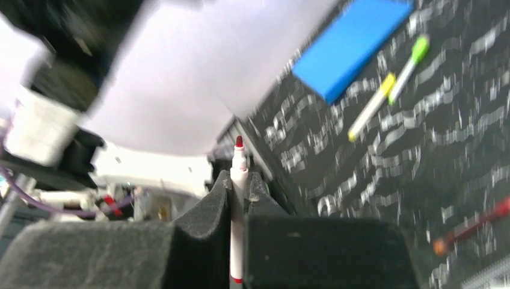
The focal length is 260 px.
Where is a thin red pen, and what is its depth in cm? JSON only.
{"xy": [462, 232], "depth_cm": 29.1}
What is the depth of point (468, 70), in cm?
35.6
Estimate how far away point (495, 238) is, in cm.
27.3
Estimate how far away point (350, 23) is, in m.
0.561
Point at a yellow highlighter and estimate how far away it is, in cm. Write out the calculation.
Position in the image: (372, 106)
Opposite edges: (348, 140), (394, 75)
Span in the image = sqrt((394 - 348)**2 + (140 - 75)**2) = 80 px
Actual span ~ 13.0 cm
Depth = focal length * actual span / span in the image = 260 * 13.0 / 80 = 42.2 cm
